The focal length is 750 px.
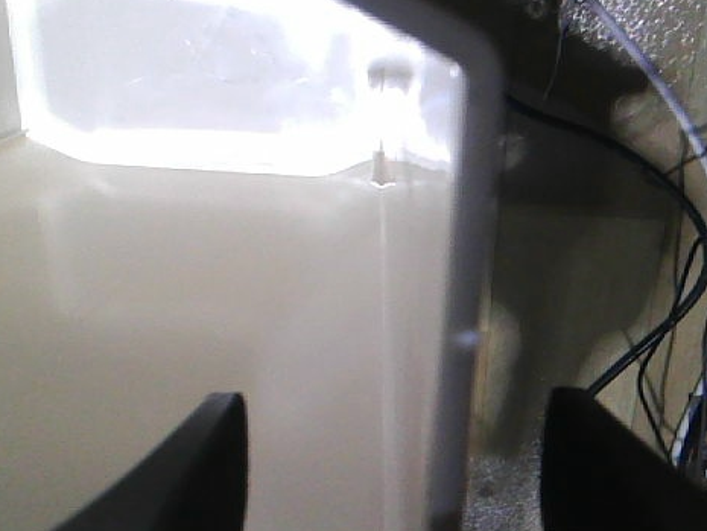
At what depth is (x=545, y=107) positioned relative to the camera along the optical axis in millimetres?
538

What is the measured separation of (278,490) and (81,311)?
0.487 feet

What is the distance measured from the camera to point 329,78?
54.6 centimetres

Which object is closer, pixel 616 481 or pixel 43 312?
pixel 616 481

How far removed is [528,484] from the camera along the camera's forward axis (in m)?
0.659

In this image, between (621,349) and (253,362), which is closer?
(253,362)

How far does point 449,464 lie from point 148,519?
73 millimetres

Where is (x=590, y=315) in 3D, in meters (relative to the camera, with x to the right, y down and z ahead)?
(0.188, 0.040, 0.592)

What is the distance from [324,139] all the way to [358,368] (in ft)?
0.938

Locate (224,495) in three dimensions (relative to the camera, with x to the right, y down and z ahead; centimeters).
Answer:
(-1.8, 3.1, 10.5)

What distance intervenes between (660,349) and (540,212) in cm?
15.2

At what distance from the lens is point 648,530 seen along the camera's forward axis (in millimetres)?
79

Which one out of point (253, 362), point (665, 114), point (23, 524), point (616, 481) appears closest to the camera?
point (616, 481)

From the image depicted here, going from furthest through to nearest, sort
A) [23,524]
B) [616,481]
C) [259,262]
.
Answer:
1. [259,262]
2. [23,524]
3. [616,481]

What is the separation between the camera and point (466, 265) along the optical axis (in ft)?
0.453

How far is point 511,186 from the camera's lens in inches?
22.06

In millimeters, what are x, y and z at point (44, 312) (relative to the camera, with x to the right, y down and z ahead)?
(-140, 21, 355)

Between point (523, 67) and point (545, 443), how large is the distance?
17.82 inches

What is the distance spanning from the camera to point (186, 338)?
338 millimetres

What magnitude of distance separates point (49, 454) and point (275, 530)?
8.5 cm

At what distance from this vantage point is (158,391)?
0.309m

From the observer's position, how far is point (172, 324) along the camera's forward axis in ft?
1.140

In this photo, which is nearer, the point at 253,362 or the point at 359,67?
the point at 253,362
